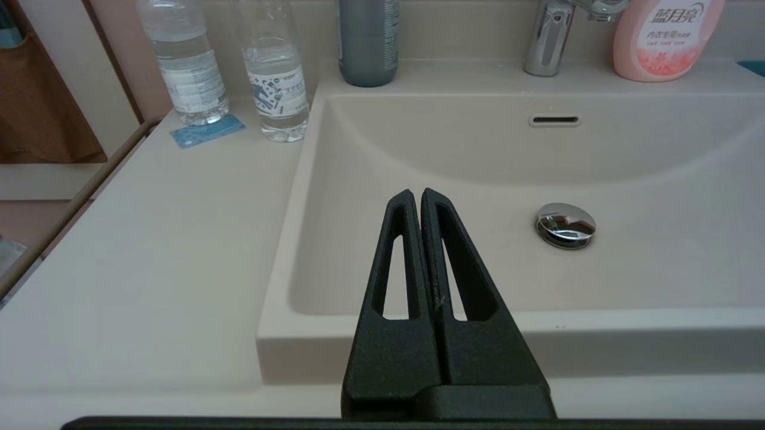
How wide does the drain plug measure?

6.4 centimeters

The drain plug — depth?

45.3 centimeters

